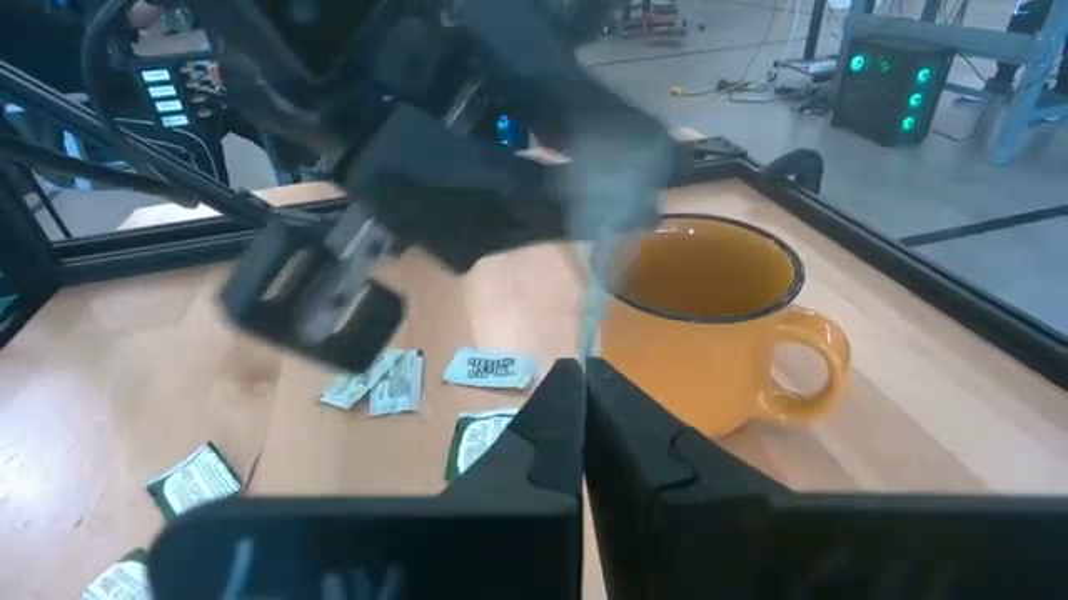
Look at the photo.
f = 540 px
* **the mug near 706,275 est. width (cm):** 11.3
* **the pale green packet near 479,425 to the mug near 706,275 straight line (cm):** 16.7
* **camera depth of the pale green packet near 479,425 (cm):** 33.1
